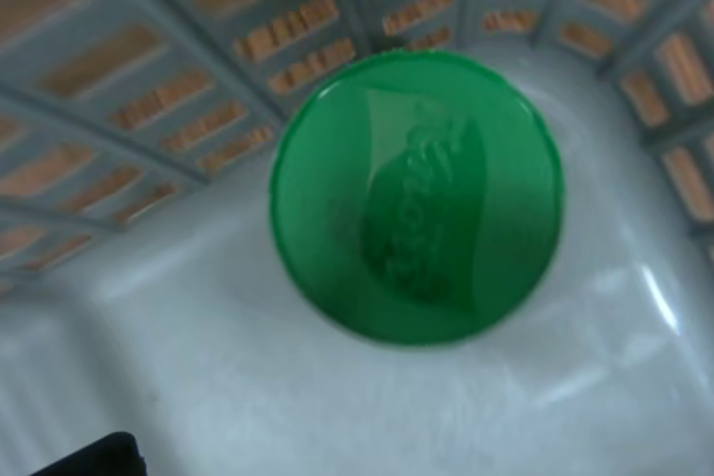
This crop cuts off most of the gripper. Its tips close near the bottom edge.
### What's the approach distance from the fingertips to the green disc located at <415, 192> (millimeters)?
47 mm ahead.

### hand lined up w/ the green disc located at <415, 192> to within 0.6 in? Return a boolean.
false

